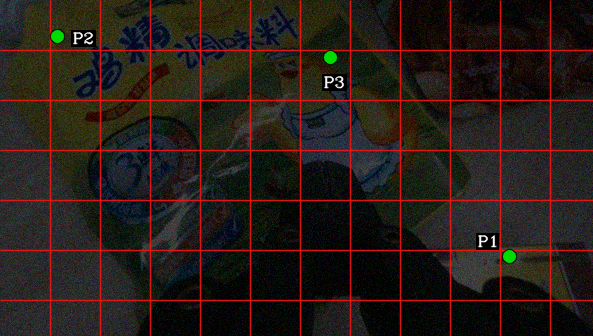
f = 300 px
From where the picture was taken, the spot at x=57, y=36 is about 0.135 metres away.
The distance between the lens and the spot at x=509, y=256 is 0.100 metres.
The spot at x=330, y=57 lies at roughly 0.137 metres from the camera.
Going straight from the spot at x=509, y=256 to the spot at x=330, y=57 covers 0.103 metres.
